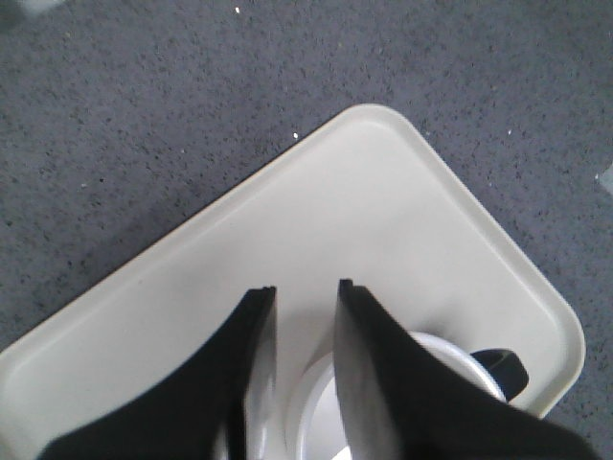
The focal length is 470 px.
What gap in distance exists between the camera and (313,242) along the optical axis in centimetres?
30.2

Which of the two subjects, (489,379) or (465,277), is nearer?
(489,379)

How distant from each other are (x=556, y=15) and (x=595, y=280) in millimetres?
217

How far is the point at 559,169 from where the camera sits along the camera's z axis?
0.347 meters

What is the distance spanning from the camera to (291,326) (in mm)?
286

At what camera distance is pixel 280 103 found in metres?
0.331

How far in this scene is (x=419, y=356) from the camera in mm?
84

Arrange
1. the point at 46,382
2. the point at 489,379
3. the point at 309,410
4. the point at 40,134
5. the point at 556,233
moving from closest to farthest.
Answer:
the point at 489,379 → the point at 309,410 → the point at 46,382 → the point at 40,134 → the point at 556,233

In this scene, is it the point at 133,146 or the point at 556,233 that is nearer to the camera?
the point at 133,146

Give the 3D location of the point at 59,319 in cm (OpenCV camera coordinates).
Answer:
(-13.6, 6.1, 26.1)

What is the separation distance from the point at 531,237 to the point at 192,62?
265 millimetres

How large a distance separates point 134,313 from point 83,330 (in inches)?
1.10

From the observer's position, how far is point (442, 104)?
35.0 cm

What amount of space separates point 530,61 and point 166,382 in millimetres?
384

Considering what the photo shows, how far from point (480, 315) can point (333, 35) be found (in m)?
0.224

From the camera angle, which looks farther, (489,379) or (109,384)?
(109,384)

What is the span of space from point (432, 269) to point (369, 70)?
0.500 feet

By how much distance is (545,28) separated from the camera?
384mm

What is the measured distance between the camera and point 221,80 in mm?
330

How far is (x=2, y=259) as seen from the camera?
0.906ft

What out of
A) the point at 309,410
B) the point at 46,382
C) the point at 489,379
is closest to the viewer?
the point at 489,379

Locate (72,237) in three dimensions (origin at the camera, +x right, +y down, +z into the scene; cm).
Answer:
(-14.1, 1.7, 28.5)

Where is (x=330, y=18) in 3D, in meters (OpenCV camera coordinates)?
(0.018, -0.144, 0.357)
